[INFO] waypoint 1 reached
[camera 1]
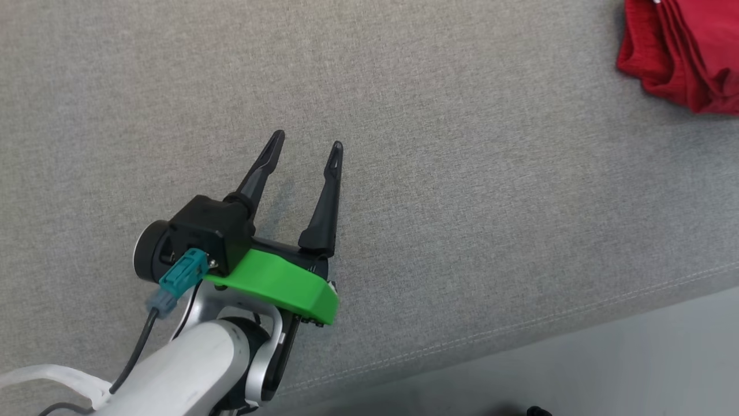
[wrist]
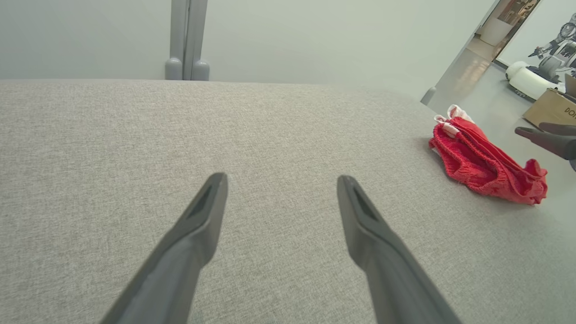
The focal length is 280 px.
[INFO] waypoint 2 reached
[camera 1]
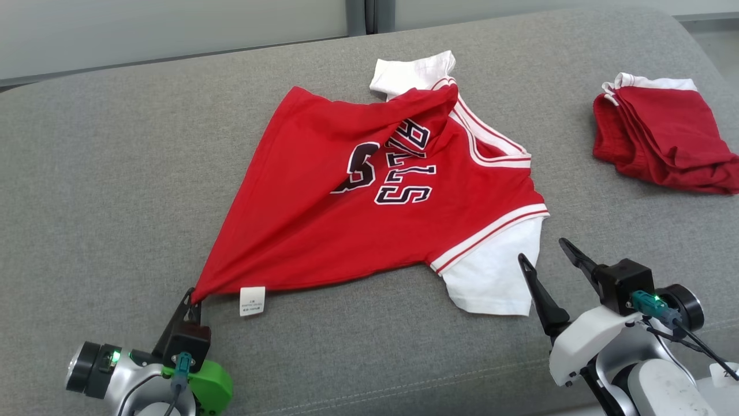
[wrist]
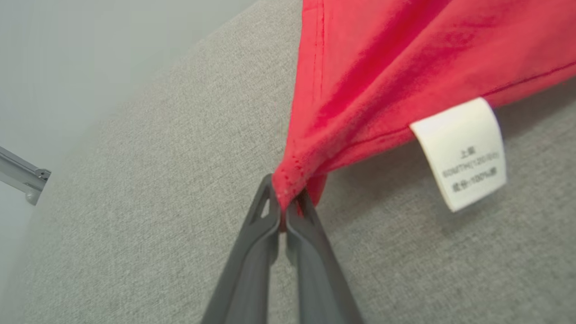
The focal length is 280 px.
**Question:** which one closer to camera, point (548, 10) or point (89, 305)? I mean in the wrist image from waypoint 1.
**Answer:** point (89, 305)

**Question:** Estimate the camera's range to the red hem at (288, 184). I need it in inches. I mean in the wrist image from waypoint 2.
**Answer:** 3.8 inches

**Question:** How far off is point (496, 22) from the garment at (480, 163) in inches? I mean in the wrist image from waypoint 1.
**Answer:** 184.0 inches

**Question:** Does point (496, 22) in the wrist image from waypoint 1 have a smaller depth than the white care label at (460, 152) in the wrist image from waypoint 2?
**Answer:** nope

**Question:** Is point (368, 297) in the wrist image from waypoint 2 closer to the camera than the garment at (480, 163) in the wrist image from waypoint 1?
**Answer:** yep

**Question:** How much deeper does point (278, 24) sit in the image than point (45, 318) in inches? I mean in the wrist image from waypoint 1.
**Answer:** 23.0 inches

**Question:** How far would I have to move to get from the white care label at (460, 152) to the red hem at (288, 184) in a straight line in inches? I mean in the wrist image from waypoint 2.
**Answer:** 2.2 inches

